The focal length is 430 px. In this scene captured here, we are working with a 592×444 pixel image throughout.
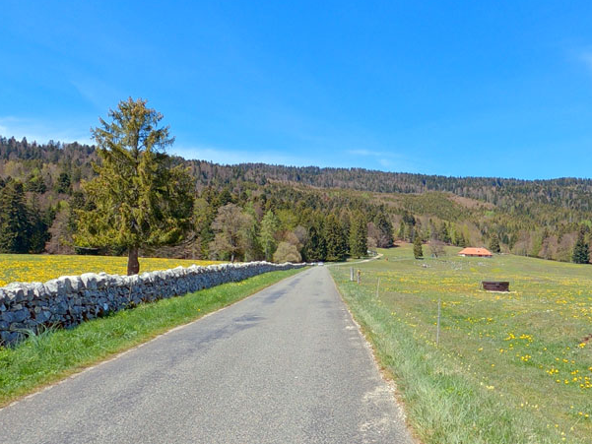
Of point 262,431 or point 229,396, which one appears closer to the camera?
point 262,431

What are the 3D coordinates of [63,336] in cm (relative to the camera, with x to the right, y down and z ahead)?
(-498, 247, 972)

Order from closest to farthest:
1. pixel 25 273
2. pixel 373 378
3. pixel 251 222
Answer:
pixel 373 378, pixel 25 273, pixel 251 222

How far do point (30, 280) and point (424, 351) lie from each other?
2767cm

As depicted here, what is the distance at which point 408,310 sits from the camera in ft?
64.5

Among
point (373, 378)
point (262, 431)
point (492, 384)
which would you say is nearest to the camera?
point (262, 431)

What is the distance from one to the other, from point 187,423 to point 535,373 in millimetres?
9464

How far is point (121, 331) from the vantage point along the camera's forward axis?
10.7m

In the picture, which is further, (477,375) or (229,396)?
(477,375)

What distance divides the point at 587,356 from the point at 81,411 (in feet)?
42.8

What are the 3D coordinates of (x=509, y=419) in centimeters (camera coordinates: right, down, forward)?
(248, 229, 484)

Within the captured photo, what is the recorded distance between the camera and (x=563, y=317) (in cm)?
1713

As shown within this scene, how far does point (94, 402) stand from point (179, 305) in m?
9.97

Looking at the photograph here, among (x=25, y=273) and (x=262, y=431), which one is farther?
(x=25, y=273)

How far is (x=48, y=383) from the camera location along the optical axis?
679cm

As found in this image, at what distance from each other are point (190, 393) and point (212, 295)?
14.2 m

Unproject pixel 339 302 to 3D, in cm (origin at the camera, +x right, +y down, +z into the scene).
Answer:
(198, 361, 1921)

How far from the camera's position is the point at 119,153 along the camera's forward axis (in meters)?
23.8

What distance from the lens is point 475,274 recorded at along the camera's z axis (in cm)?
6534

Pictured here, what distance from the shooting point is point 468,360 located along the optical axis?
1100cm

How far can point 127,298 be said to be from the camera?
15.2 meters

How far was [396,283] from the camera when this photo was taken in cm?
4041

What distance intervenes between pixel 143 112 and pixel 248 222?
54684 millimetres
